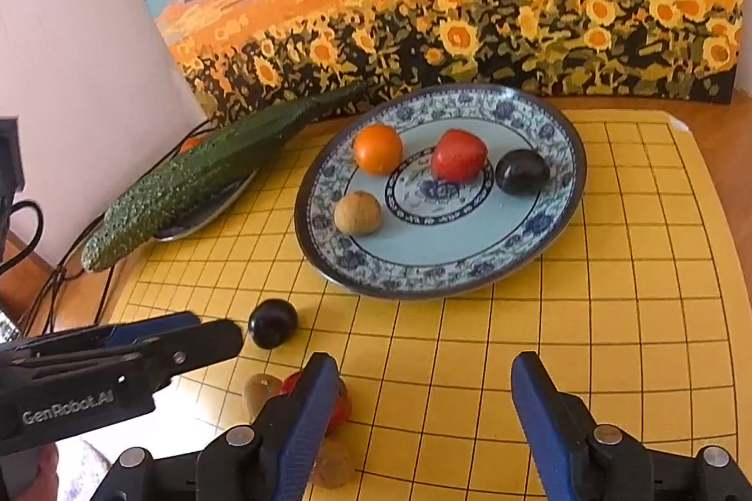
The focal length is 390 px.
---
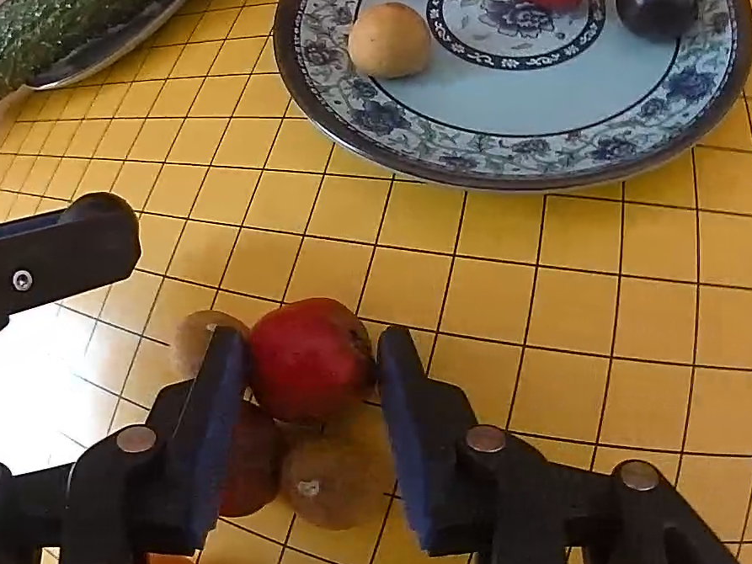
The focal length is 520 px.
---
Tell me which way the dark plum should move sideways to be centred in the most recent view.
left
